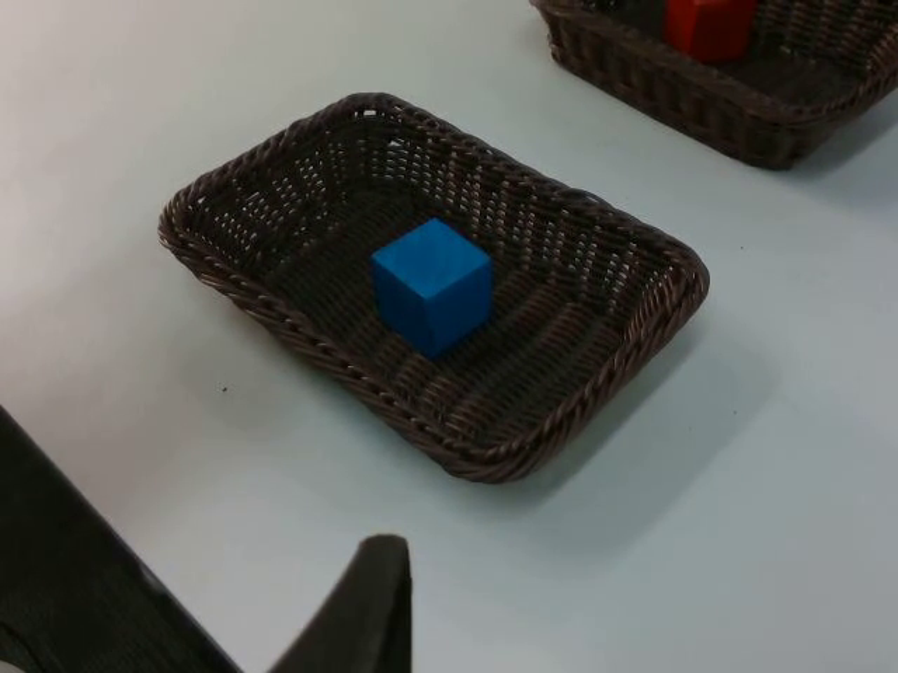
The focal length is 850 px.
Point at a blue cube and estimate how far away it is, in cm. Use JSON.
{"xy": [431, 285], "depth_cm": 46.5}
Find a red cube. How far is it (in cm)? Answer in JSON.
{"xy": [709, 25], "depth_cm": 65.1}
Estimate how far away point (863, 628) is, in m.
0.39
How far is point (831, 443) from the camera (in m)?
0.46
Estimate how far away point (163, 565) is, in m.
0.43
